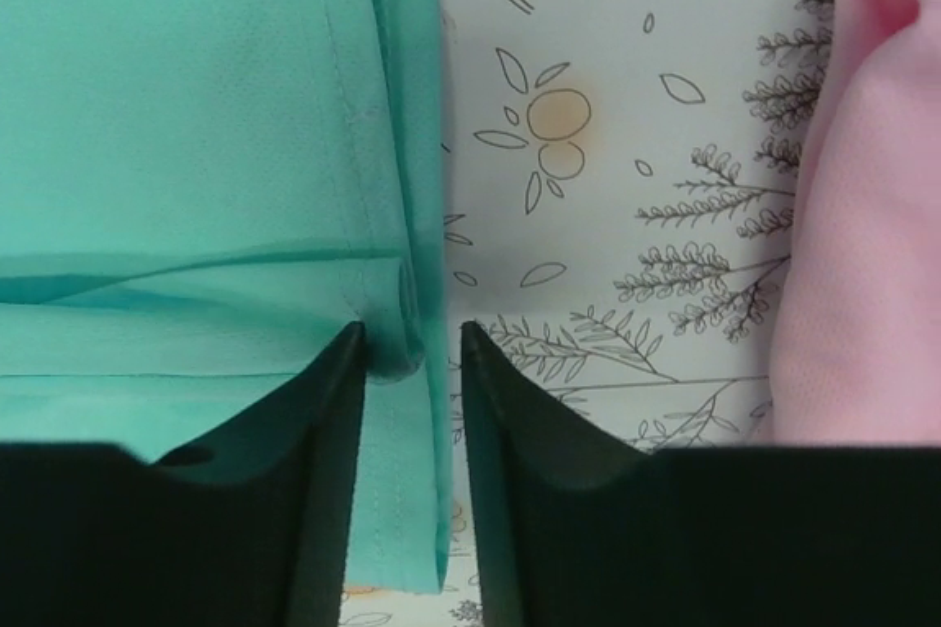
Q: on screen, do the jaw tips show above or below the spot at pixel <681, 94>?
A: below
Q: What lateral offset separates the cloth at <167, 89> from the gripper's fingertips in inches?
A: left: 2.0
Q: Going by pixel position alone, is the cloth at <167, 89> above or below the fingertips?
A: above
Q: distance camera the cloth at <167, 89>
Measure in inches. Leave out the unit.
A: 5.3
